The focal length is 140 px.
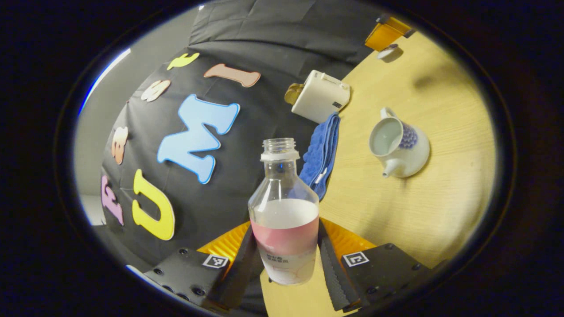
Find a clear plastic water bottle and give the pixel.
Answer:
(285, 211)

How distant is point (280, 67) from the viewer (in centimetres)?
70.5

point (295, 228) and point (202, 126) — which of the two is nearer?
point (295, 228)

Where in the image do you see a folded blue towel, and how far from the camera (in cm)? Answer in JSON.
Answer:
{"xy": [321, 153], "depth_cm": 47.2}

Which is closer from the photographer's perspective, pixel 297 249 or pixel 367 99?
pixel 297 249

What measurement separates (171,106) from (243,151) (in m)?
0.525

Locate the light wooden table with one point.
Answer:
[424,206]

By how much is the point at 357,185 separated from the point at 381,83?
35.6 cm

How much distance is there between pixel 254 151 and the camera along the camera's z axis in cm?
57.0

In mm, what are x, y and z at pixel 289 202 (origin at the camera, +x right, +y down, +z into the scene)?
(6, 38, 101)

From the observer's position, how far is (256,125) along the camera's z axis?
60.5 cm

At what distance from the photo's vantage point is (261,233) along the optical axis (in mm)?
100

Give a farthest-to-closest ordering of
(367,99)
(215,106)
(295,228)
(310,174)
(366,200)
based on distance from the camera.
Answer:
(215,106) > (310,174) > (367,99) > (366,200) > (295,228)

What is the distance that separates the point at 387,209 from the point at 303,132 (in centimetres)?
53.1

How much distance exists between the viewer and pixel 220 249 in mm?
77

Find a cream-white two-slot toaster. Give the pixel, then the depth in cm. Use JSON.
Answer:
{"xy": [320, 96], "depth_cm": 45.9}

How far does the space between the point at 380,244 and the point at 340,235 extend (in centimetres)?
14.1

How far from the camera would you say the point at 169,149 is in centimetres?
49.5

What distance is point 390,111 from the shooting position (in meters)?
0.198

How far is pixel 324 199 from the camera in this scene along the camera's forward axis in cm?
38.8

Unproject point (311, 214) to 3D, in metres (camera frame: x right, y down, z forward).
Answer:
(0.023, 0.051, 0.102)
